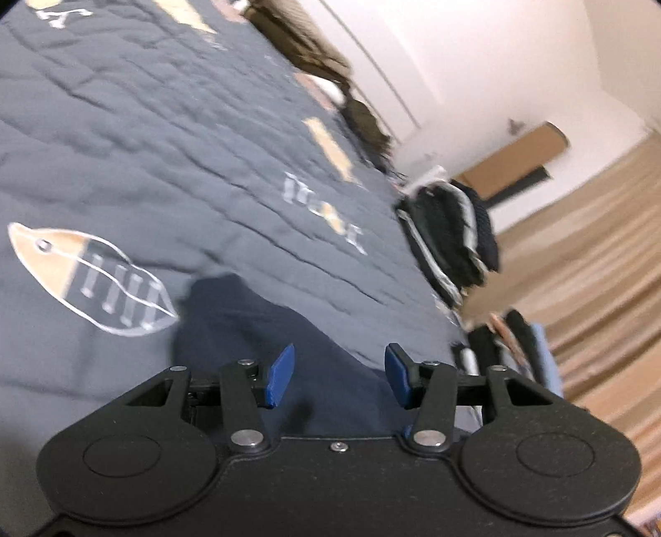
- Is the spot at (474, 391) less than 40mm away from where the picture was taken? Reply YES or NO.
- NO
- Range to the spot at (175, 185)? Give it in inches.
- 8.6in
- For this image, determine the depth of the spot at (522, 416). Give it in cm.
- 5.9cm
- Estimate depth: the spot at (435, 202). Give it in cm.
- 98.8cm
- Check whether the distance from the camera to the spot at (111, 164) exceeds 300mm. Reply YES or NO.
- NO
